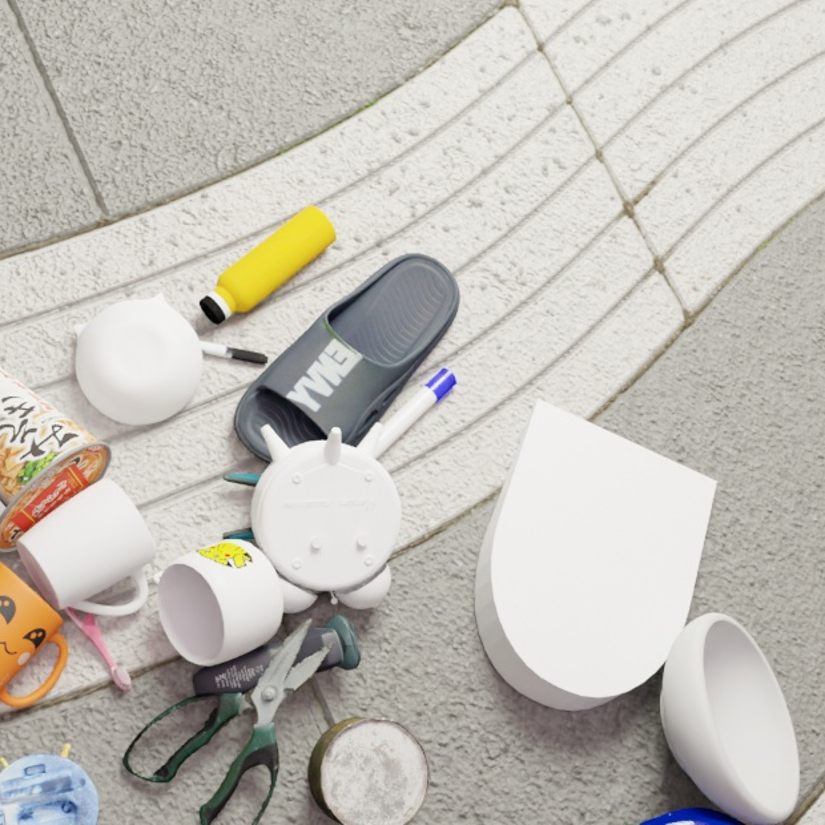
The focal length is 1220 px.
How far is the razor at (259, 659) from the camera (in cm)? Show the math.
Edges: (197, 696), (355, 634)
Actual size across the line of sight ≈ 14.3 cm
Size in the image = √((355 − 197)² + (696 − 634)²) = 170 px
Distance from the camera = focal length × actual size ÷ size in the image = 1220 × 14.3 ÷ 170 = 102.6 cm
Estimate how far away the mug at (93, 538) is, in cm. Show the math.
Edges: (62, 503), (132, 614)
Actual size across the line of sight ≈ 10.9 cm
Size in the image = √((132 − 62)² + (614 − 503)²) = 131 px
Distance from the camera = focal length × actual size ÷ size in the image = 1220 × 10.9 ÷ 131 = 101.5 cm
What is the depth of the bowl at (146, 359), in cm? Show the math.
Edges: (140, 298), (139, 425)
Actual size across the line of sight ≈ 11.3 cm
Size in the image = √((140 − 139)² + (425 − 298)²) = 127 px
Distance from the camera = focal length × actual size ÷ size in the image = 1220 × 11.3 ÷ 127 = 108.6 cm
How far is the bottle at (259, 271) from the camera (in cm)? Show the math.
Edges: (205, 316), (328, 217)
Actual size across the line of sight ≈ 14.7 cm
Size in the image = √((328 − 205)² + (316 − 217)²) = 158 px
Distance from the camera = focal length × actual size ÷ size in the image = 1220 × 14.7 ÷ 158 = 113.5 cm
